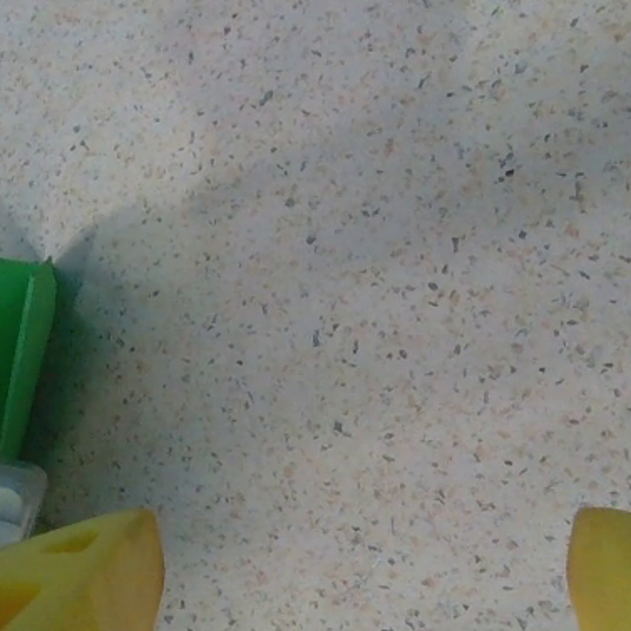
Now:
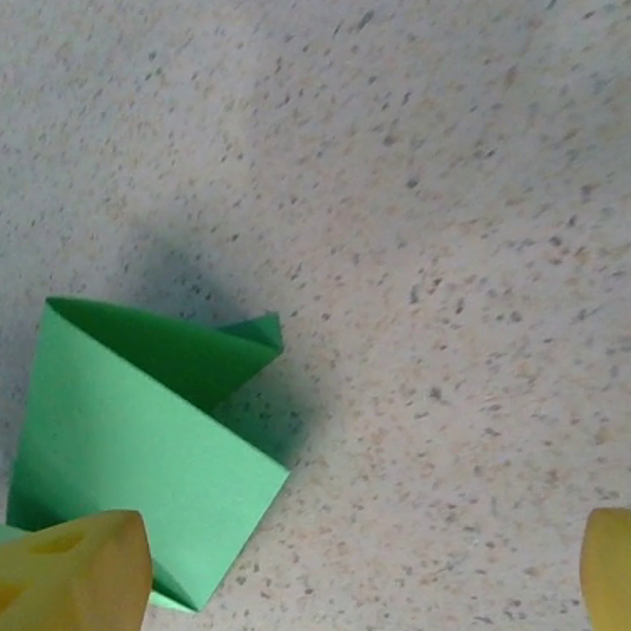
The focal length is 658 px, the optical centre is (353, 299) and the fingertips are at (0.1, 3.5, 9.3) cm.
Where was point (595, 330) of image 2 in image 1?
[468, 362]
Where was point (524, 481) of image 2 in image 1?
[417, 500]
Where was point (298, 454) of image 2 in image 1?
[218, 492]
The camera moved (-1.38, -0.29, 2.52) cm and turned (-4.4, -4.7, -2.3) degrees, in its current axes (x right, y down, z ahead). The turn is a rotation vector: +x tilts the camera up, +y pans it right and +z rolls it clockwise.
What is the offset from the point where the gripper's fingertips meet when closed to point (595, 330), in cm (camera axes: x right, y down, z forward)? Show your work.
In image 1: (468, 362)
Lens distortion: small
Corrected for the turn = (468, 362) rotated by (4.4, 4.7, 2.3) degrees = (522, 318)
Disparity in x = 522 - 595 = -73 px
Pixels from centre = 522 - 353 = 169 px
Depth = (focal length * move right - pixels from centre * move ahead) / disparity = (658 * (-1.38) - 169 * 2.52) / (-73) = (-908.04 - 425.88) / (-73) = -1333.92 / (-73) = 18.3 cm
Right of the camera = (x - centre x) * depth / focal length = (595 - 353) * 18.3 / 658 = 6.7 cm
Down from the camera = (y - centre y) * depth / focal length = (330 - 299) * 18.3 / 658 = 0.9 cm
From the fingertips = (right, down, depth) - fingertips = (6.7, 0.9, 18.3) - (0.1, 3.5, 9.3) = (6.6, -2.6, 9.0) cm
Is that point where the fingertips would close? no
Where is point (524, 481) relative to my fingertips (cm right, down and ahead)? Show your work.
In image 1: (417, 500)
Lens distortion: small
Corrected for the turn = (417, 500) rotated by (4.4, 4.7, 2.3) degrees = (463, 451)
Disparity in x = 463 - 524 = -61 px
Pixels from centre = 463 - 353 = 110 px
Depth = (focal length * move right - pixels from centre * move ahead) / disparity = (658 * (-1.38) - 110 * 2.52) / (-61) = (-908.04 - 277.2) / (-61) = -1185.24 / (-61) = 19.4 cm
Right of the camera = (x - centre x) * depth / focal length = (524 - 353) * 19.4 / 658 = 5.0 cm
Down from the camera = (y - centre y) * depth / focal length = (481 - 299) * 19.4 / 658 = 5.4 cm
From the fingertips = (right, down, depth) - fingertips = (5.0, 5.4, 19.4) - (0.1, 3.5, 9.3) = (4.9, 1.9, 10.1) cm
Is that point where the fingertips would close? no
